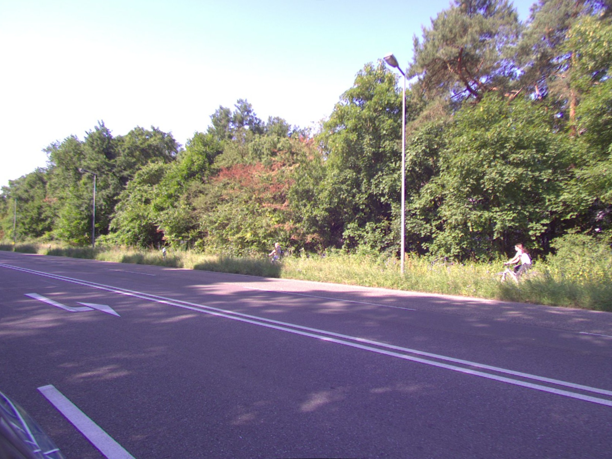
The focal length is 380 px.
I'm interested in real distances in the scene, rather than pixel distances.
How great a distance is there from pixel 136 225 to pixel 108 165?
15.4 meters

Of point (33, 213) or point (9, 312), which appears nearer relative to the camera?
point (9, 312)

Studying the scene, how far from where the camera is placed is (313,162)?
24.4 meters

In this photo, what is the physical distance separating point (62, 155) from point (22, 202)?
109ft

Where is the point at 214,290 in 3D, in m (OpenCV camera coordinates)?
(-2.69, 1.74, 11.32)

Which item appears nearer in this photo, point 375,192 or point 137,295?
point 137,295

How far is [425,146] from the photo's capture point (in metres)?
19.7

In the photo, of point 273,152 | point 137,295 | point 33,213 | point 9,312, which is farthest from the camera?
point 33,213

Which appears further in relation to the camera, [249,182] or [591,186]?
[249,182]

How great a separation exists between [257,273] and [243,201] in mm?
11570

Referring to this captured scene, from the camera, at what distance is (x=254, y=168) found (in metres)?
26.5

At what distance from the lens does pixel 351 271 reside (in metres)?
13.6

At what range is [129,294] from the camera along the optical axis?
393 inches

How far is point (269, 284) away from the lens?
13332mm

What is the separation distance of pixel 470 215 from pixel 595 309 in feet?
25.2

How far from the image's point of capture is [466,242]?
663 inches

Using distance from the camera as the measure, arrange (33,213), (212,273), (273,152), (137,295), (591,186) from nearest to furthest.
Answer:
(137,295)
(591,186)
(212,273)
(273,152)
(33,213)

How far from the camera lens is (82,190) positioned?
52866mm

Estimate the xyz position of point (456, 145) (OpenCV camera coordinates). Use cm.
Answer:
(688, -371, 1718)

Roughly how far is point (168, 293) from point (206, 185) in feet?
69.7

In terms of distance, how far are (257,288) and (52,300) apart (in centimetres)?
532

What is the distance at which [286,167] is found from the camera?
80.4 feet

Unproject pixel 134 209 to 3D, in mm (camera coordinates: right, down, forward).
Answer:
(-16363, -1919, 37274)
